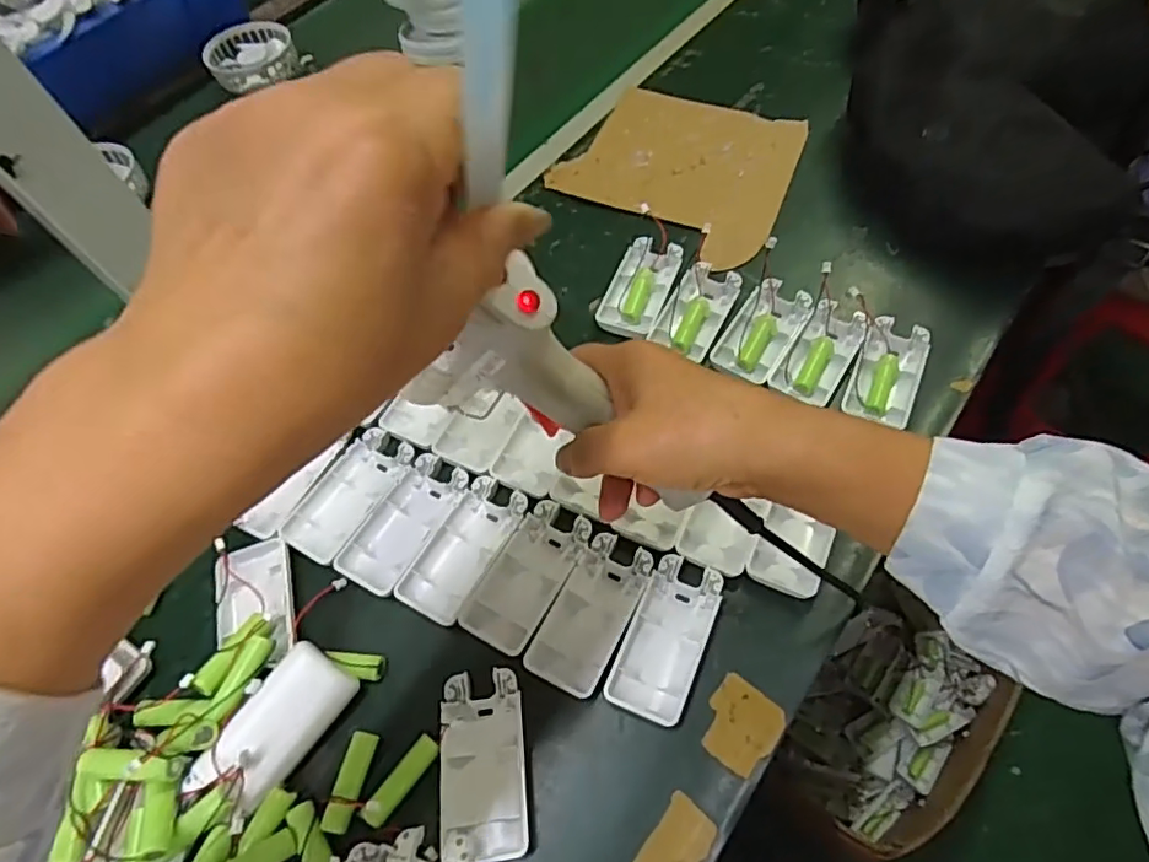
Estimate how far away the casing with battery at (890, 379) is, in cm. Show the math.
Endpoints: (892, 317), (861, 417)
Real size ~ 7.8 cm
Size in pixels = sqrt((892 - 861)**2 + (417 - 317)**2) = 105 px
Focal length ~ 690 px
Depth = focal length * real size / size in pixels = 690 * 7.8 / 105 = 51.3 cm
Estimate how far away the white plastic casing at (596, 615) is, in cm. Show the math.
Endpoints: (616, 536), (542, 679)
Real size ~ 10.0 cm
Size in pixels = sqrt((616 - 542)**2 + (679 - 536)**2) = 161 px
Depth = focal length * real size / size in pixels = 690 * 10.0 / 161 = 42.9 cm
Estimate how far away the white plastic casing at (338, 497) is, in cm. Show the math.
Endpoints: (406, 444), (308, 558)
Real size ~ 10.4 cm
Size in pixels = sqrt((406 - 308)**2 + (558 - 444)**2) = 150 px
Depth = focal length * real size / size in pixels = 690 * 10.4 / 150 = 47.8 cm
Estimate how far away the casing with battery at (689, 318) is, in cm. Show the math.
Endpoints: (736, 271), (689, 358)
Real size ~ 7.7 cm
Size in pixels = sqrt((736 - 689)**2 + (358 - 271)**2) = 99 px
Depth = focal length * real size / size in pixels = 690 * 7.7 / 99 = 53.7 cm
